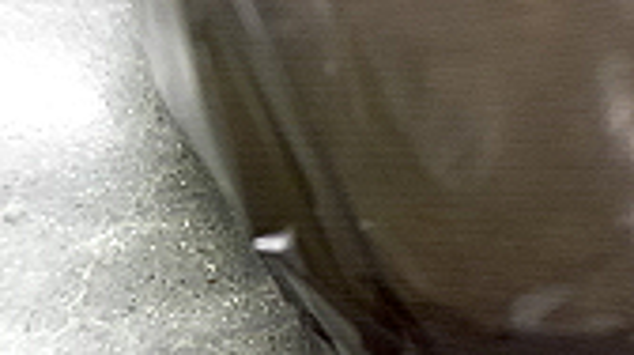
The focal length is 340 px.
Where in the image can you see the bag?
[473,171]

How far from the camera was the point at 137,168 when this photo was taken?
227mm

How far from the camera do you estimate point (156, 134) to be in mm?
233

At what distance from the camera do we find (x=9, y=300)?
0.191 metres

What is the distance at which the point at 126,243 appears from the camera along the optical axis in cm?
21.8

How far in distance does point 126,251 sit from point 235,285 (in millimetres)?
75

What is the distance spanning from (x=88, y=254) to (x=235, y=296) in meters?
0.096

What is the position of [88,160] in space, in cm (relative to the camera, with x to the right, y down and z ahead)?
(-14.4, -1.1, 21.6)

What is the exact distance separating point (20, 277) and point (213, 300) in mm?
109

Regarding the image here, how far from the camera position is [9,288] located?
7.54 inches

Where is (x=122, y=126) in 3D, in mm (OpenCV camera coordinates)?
(-128, -34, 226)

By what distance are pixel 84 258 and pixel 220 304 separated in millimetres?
89

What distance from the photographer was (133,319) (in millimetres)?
214

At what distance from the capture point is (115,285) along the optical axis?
212mm

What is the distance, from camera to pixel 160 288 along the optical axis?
8.77 inches
